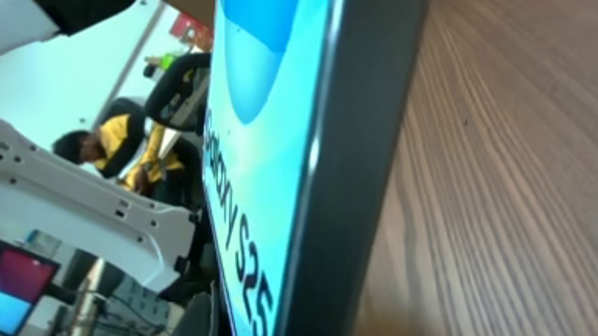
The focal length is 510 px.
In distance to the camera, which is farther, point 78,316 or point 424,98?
point 78,316

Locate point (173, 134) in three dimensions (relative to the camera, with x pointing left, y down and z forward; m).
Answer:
(0.596, -0.159, 2.337)

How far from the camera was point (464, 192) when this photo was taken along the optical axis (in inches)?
16.98

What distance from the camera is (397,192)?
0.506 meters

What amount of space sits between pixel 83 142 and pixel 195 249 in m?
2.447

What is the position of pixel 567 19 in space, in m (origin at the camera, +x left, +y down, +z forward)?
(-0.211, -0.118, 0.418)

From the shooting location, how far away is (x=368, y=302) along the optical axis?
0.471 meters

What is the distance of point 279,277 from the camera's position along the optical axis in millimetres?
49

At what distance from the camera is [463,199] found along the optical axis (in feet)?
1.403

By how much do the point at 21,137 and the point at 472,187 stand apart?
1.203ft

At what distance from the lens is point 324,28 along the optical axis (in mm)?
41

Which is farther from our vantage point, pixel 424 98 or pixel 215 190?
pixel 424 98

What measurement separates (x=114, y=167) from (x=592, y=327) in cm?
260.1

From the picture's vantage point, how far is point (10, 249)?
4.743 ft

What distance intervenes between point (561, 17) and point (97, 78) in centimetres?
261.3

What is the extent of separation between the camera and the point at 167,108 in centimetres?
209.2

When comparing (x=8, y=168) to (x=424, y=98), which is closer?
(x=8, y=168)
